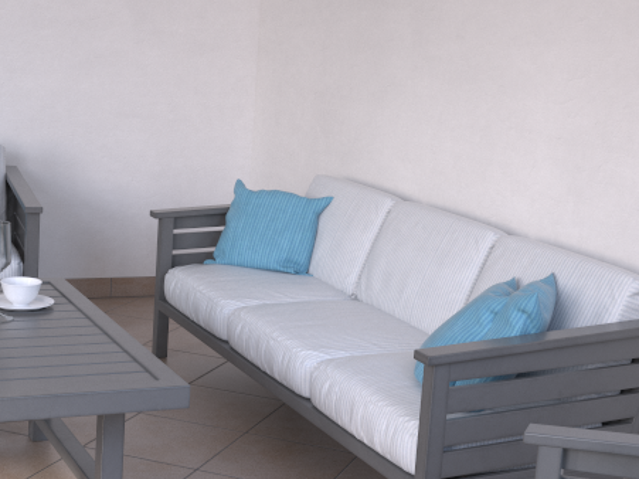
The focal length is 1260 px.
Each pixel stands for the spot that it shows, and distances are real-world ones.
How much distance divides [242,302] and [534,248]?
1.14 meters

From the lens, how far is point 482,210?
4.37m

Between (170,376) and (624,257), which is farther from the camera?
(624,257)

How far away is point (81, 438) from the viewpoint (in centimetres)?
405

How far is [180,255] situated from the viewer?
5.03 m

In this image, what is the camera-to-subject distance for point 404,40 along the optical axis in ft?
15.9

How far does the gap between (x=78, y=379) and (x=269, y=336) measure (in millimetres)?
1020

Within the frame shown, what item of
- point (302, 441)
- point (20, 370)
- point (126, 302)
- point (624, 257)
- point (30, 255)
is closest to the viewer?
point (20, 370)

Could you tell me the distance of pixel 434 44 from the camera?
4641 millimetres

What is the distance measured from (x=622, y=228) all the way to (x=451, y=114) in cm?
102

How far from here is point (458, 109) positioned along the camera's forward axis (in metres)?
4.50

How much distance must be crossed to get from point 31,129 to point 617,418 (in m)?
3.28

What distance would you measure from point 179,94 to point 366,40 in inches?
48.2

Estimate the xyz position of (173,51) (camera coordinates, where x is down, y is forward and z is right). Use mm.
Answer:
(-888, 5925, -691)

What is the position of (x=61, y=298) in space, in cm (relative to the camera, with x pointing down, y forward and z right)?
(19, 394, -81)

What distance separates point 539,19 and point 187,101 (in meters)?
2.36

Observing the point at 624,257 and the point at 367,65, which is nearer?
the point at 624,257

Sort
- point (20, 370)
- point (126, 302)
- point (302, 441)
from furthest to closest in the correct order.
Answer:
point (126, 302) > point (302, 441) > point (20, 370)

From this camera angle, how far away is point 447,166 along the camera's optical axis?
4.57m

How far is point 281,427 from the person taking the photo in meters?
4.31

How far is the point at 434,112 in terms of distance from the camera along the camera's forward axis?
465 cm

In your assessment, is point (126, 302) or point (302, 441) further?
point (126, 302)

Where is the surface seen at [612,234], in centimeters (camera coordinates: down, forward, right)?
(-1, 375, 87)
